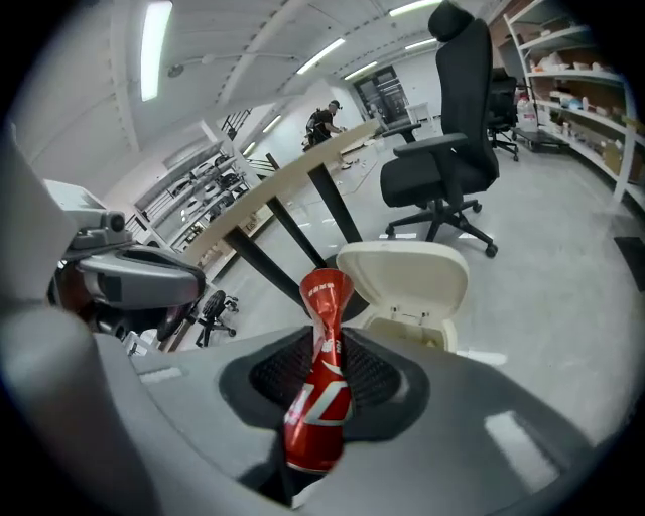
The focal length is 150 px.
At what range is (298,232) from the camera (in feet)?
3.02

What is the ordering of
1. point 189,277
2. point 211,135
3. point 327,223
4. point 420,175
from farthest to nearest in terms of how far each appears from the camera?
point 211,135 > point 327,223 > point 420,175 > point 189,277

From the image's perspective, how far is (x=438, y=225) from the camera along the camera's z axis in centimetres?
71.6

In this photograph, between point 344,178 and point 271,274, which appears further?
point 344,178

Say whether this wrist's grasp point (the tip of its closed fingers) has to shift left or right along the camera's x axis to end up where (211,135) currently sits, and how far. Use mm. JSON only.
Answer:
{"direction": "left", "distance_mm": 2224}

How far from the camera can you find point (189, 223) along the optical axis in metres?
1.74

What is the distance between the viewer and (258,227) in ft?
8.42

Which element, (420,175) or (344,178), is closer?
(420,175)

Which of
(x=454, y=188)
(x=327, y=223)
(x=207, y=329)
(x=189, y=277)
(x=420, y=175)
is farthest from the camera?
(x=327, y=223)

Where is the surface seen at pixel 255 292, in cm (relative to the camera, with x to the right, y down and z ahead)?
(-72.7, 40.3, 143.8)

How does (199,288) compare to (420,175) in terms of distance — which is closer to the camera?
(199,288)

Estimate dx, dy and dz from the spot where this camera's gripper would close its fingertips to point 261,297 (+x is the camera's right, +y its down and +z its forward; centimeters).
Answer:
(-60.8, 36.7, 123.0)

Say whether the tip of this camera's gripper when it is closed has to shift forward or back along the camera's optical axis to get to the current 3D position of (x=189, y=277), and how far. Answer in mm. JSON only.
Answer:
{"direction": "back", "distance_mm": 22}

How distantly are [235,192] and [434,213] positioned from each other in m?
2.96

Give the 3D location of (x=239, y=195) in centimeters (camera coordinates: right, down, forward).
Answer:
(-159.9, -106.6, 245.7)

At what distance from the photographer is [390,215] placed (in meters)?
1.21

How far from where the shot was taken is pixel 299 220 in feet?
7.10

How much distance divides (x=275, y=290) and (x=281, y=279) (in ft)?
2.49

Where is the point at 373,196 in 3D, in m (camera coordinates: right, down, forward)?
(0.518, -0.638, 1.595)

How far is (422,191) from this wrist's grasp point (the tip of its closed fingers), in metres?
0.62

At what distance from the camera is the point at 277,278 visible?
61.2cm

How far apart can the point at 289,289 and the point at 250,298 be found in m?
1.01

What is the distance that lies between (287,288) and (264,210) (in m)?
2.41

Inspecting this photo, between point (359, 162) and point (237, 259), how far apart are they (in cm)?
305.9

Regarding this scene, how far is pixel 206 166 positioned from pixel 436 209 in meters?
2.94

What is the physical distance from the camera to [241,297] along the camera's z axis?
4.939ft

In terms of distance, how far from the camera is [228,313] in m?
1.41
